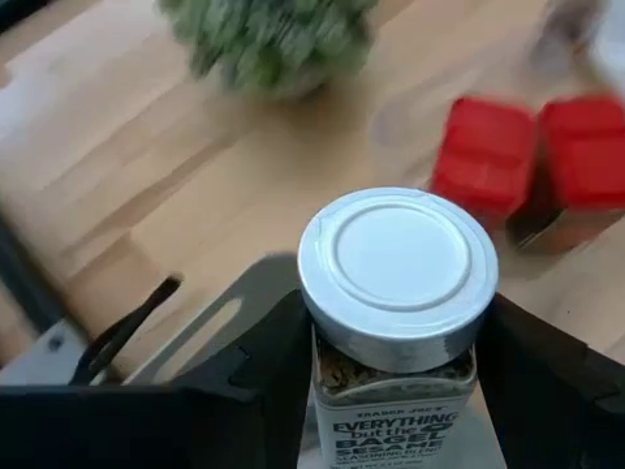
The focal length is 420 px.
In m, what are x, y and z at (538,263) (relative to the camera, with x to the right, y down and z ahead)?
(0.157, 0.020, 0.281)

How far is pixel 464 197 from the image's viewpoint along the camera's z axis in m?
0.215

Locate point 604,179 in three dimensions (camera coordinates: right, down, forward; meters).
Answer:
(0.151, -0.029, 0.206)

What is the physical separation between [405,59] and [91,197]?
0.275 meters

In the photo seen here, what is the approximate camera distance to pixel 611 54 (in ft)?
0.992

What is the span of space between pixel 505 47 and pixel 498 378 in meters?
0.341

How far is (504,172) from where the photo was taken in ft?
0.700

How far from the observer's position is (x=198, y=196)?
329 millimetres

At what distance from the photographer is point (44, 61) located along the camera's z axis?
1.263 feet

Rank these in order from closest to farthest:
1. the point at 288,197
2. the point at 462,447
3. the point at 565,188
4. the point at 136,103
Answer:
the point at 565,188 < the point at 462,447 < the point at 288,197 < the point at 136,103

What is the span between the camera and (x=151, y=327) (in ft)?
0.982

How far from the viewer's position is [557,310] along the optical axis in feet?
0.886

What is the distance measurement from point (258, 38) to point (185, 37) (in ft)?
0.198

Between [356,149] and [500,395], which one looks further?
[356,149]

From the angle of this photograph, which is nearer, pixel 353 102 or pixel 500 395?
pixel 500 395

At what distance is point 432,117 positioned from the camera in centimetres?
32.7

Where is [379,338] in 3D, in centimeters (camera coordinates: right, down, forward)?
(1.3, 2.0, 7.9)

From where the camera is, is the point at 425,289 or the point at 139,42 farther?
the point at 139,42

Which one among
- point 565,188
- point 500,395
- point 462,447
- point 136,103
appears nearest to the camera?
point 500,395

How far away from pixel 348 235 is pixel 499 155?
0.159 meters

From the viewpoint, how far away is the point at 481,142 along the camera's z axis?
221mm

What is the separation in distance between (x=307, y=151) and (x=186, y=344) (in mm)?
166

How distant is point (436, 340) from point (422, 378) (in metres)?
0.013
